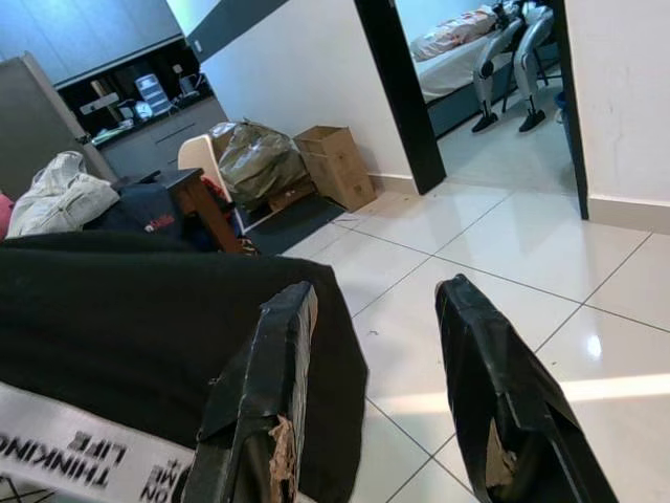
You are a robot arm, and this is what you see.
does the point at x=601, y=374 exceed 70 centimeters in distance from the camera
Yes or no? -> Yes.
does the point at x=501, y=339 exceed 10 centimeters in distance from the camera
Yes or no? -> No.
does the point at x=649, y=88 exceed 200 centimeters in distance from the camera
Yes or no? -> No.
does the point at x=583, y=319 exceed 40 centimeters in distance from the camera
Yes or no? -> Yes.
does the point at x=609, y=101 exceed 200 centimeters in distance from the camera
Yes or no? -> No.
